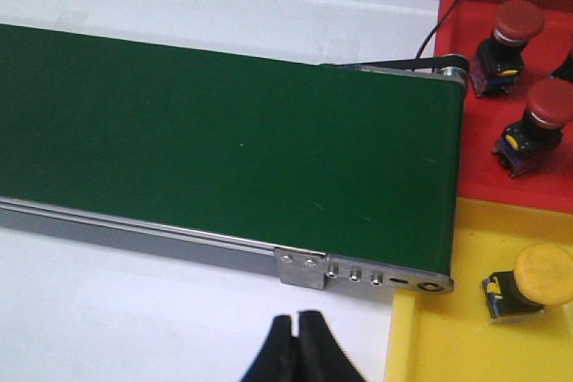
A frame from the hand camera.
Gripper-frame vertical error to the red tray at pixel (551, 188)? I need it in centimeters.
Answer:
4.0 down
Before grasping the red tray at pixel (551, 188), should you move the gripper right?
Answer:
yep
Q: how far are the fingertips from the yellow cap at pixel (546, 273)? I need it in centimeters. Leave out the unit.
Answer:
22.0
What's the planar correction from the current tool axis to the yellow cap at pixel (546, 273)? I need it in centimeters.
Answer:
14.4 right, 5.7 down
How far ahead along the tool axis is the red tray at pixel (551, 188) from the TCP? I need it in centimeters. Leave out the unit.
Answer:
27.4
